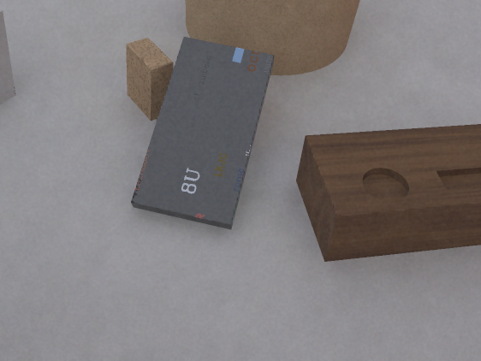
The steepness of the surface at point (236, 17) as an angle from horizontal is 87 deg.
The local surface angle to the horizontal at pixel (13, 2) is 0 deg.
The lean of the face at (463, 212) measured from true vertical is 0 deg.
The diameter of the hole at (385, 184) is 3.4 cm.
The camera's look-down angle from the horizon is 45 deg.
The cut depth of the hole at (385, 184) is 0.7 cm.
